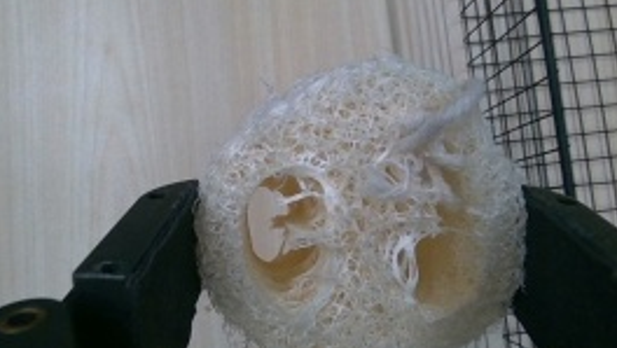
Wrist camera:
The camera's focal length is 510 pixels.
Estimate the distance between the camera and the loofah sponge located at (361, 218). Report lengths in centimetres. It's about 8.2 centimeters away.
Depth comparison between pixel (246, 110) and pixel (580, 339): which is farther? Pixel (246, 110) is deeper.
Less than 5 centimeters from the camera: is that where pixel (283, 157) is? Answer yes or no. no
